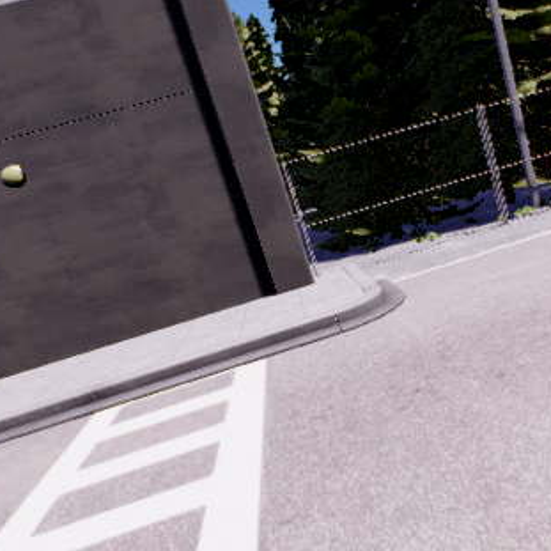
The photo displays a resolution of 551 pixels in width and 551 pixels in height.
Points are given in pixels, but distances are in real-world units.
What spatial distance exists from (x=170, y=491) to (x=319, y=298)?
6.34 metres

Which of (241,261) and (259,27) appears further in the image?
(259,27)

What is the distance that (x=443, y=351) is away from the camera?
716cm

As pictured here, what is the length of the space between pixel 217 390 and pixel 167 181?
633 centimetres

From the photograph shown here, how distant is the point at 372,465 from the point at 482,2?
15532 mm

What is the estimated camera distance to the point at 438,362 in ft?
22.5

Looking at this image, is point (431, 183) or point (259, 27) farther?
point (259, 27)

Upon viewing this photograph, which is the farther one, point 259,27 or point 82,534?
point 259,27

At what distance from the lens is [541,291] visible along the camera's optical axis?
823cm

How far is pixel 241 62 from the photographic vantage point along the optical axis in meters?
13.0

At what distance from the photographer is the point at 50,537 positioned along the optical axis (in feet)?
19.4

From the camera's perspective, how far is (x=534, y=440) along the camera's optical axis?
4440mm

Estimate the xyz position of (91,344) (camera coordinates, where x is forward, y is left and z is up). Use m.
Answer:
(14.13, 4.13, -1.65)

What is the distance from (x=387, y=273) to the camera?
12.9m

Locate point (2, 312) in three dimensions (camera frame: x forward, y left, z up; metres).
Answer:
(14.03, 5.95, -0.88)

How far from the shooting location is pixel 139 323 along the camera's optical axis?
14.0m

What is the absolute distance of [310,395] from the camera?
7.24 m

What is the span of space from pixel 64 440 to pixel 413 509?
6.28 m

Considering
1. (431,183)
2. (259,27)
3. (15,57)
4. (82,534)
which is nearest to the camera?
(82,534)

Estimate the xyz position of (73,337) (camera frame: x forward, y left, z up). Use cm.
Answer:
(1410, 450, -148)

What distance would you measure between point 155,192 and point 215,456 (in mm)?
8400

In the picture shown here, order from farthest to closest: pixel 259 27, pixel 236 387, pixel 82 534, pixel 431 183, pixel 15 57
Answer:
pixel 259 27, pixel 431 183, pixel 15 57, pixel 236 387, pixel 82 534

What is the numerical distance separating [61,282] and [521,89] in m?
12.7
